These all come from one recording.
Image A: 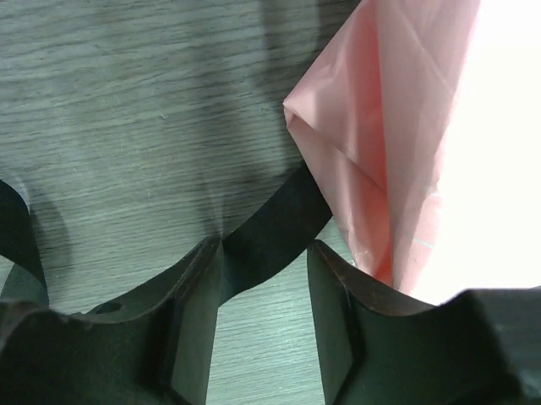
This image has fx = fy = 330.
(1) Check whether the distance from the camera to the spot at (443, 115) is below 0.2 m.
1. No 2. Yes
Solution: 2
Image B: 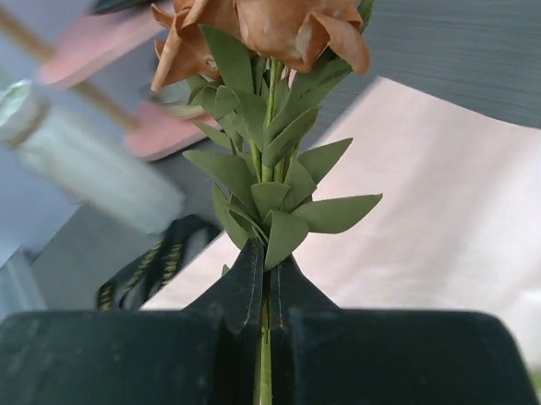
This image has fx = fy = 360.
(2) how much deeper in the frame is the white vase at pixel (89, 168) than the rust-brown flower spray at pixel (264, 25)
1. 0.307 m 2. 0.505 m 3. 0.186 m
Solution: 1
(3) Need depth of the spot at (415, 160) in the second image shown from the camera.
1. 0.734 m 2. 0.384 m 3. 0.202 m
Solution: 2
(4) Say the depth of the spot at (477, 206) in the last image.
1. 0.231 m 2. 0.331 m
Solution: 2
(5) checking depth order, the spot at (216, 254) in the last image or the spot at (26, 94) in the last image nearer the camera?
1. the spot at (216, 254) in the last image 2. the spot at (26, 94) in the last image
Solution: 2
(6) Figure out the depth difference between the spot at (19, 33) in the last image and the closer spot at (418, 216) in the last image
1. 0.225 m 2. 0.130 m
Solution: 2
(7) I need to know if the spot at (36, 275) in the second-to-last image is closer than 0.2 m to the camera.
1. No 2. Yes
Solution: 2
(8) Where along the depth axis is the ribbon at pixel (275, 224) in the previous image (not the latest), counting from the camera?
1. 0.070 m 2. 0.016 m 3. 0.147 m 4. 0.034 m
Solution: 3
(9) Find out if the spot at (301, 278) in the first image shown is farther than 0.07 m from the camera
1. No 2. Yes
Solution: 2
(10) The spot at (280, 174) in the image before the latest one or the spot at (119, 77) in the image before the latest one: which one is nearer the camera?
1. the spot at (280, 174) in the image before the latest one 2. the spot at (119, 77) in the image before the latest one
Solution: 2
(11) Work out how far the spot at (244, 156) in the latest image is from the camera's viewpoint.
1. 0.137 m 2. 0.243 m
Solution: 1
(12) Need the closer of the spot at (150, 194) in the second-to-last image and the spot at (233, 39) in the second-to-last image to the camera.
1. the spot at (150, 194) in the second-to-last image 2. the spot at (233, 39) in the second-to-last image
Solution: 2
